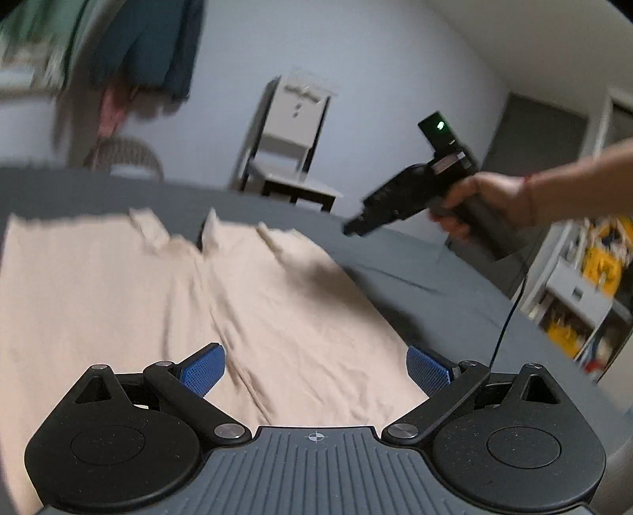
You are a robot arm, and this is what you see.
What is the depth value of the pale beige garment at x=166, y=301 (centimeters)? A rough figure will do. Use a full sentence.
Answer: In this image, the depth of the pale beige garment at x=166, y=301 is roughly 29 centimeters.
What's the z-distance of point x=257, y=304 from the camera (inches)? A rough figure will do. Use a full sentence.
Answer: Looking through the camera, point x=257, y=304 is about 14 inches away.
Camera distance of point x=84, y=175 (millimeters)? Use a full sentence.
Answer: Measured from the camera, point x=84, y=175 is 438 millimeters away.
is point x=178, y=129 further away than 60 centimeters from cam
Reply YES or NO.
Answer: YES
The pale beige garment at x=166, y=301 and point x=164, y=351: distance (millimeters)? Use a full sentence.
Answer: Measured point to point, the pale beige garment at x=166, y=301 and point x=164, y=351 are 74 millimeters apart.
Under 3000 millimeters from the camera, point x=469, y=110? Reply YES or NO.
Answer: YES
